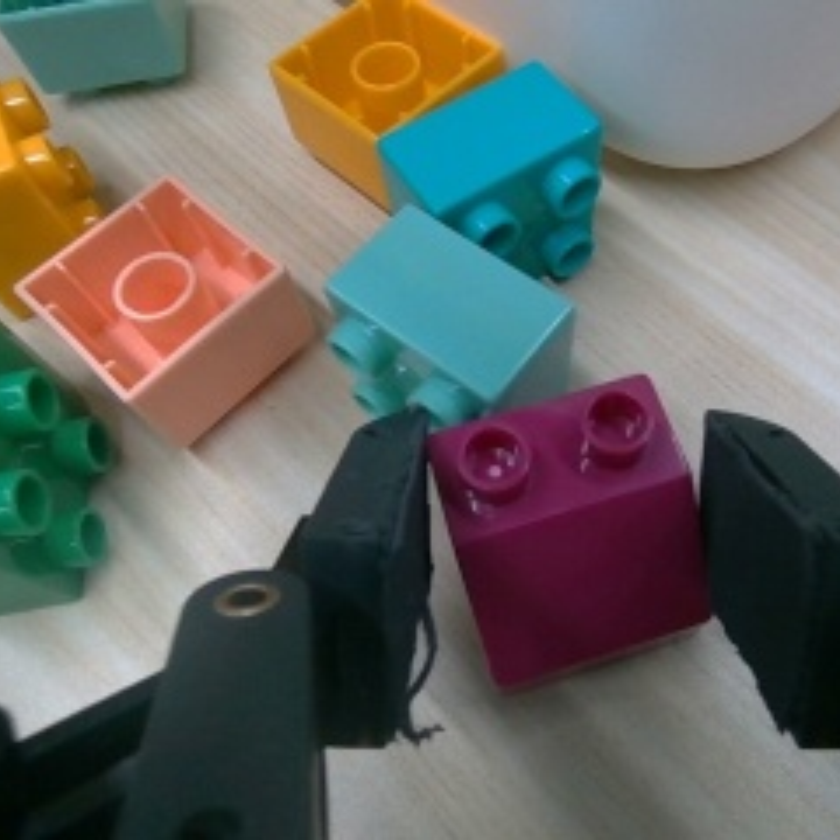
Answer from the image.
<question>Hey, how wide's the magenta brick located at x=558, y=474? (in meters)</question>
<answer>My estimate is 0.027 m.</answer>
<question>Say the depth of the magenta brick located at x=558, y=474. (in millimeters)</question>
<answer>85 mm, roughly.</answer>
